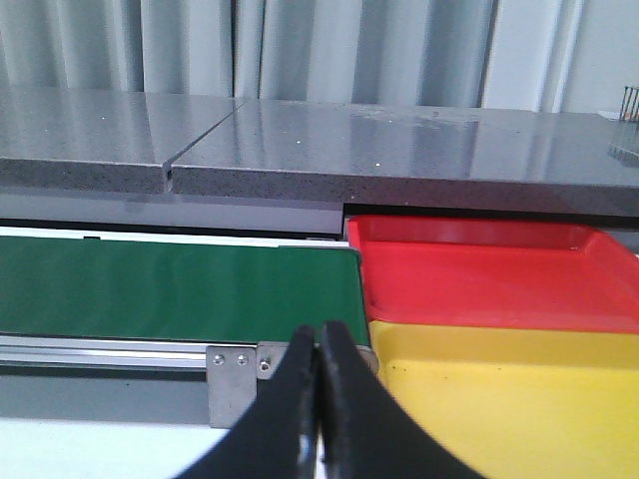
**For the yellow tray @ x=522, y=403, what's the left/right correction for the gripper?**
15.3 centimeters to the right, approximately.

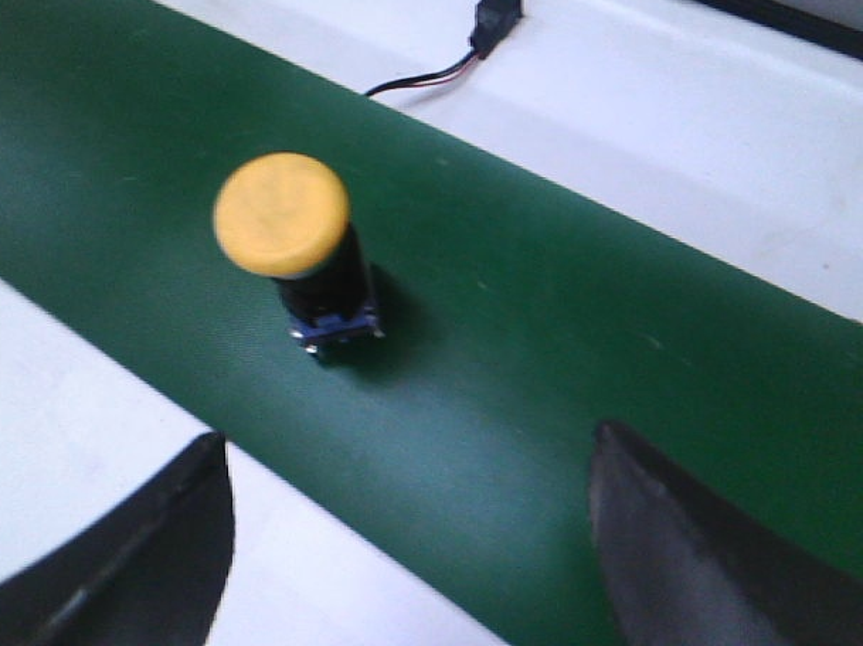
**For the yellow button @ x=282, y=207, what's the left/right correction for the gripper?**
3.2 centimeters to the left, approximately.

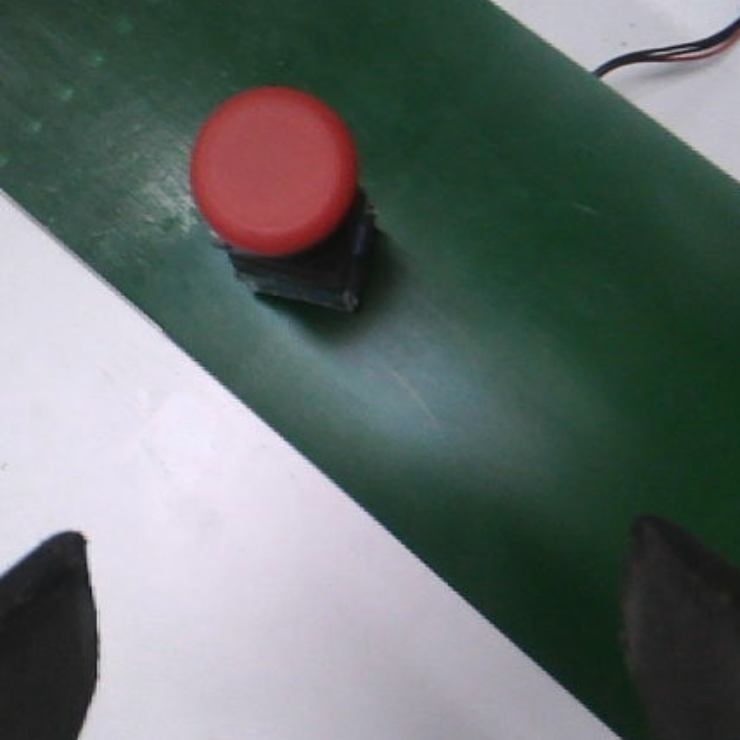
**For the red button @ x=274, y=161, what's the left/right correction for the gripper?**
2.2 centimeters to the left, approximately.

